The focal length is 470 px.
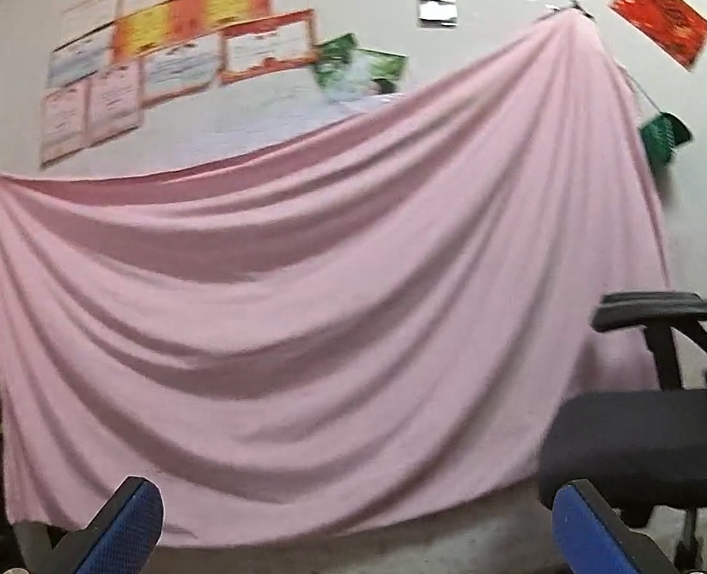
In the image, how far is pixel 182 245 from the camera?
1088 mm

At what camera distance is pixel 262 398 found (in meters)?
1.042

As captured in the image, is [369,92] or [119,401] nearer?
[119,401]

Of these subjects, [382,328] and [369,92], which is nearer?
[382,328]

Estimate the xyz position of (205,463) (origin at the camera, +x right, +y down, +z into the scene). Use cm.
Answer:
(-35.4, 41.1, 101.2)

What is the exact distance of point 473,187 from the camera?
1.045 meters

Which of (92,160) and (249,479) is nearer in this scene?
(249,479)

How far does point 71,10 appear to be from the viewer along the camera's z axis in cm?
128.3

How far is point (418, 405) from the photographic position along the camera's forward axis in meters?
1.010

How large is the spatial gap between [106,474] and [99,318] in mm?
404

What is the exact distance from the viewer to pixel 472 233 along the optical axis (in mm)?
1040

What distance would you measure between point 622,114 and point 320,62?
0.803m

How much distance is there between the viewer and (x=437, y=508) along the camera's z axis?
0.981 metres

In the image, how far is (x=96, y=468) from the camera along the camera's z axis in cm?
101.2

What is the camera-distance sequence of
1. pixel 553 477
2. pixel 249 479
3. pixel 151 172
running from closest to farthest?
pixel 553 477, pixel 249 479, pixel 151 172

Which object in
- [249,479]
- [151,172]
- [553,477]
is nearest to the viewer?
[553,477]

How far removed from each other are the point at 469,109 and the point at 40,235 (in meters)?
1.198

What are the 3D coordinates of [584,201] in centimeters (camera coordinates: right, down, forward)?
(54.7, -21.7, 101.3)

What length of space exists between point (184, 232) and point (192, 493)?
2.105 ft

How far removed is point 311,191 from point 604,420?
0.790 meters

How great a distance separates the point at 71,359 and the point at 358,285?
0.766 metres

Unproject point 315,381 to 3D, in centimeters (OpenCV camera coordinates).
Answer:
(-8.6, 21.1, 103.7)

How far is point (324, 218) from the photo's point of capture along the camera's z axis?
3.526 ft
